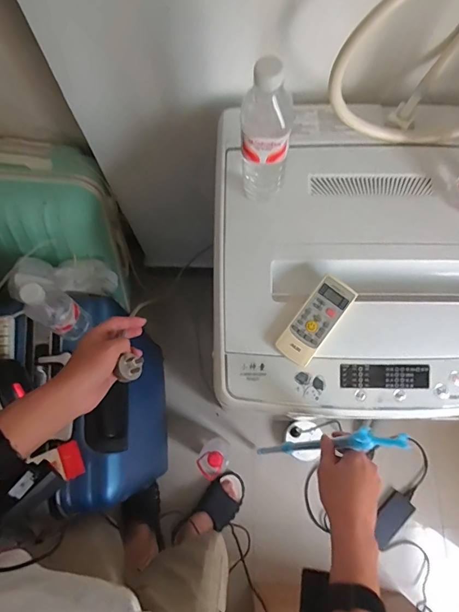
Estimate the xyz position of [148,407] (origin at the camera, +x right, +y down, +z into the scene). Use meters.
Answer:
(-0.224, 0.281, 1.141)

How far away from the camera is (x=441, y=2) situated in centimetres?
55.7

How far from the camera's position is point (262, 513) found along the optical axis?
1.304 metres

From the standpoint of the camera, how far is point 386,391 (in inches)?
23.37

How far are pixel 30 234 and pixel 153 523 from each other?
0.965m

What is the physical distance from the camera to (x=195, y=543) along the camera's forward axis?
0.829m

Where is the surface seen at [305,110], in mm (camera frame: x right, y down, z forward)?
(127, -329, 691)

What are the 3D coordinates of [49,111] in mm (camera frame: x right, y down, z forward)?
(-412, -447, 944)

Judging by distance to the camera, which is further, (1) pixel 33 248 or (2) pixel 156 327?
(2) pixel 156 327

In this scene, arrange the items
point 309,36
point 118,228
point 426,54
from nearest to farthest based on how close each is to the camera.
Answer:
point 309,36 < point 426,54 < point 118,228

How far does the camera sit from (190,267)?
4.748 ft

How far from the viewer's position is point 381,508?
132.2 centimetres

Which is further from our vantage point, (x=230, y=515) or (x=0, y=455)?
(x=230, y=515)

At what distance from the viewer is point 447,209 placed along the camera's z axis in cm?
63.6

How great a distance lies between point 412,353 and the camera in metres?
0.597

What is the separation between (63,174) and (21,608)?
86.6cm

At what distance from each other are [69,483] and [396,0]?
869mm

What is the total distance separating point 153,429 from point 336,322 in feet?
2.632

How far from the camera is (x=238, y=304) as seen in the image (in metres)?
0.608

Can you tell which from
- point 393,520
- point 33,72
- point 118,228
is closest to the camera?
point 33,72

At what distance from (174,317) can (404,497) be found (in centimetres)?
97.1

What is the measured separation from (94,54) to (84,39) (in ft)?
0.105

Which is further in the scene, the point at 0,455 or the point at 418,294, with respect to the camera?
the point at 418,294
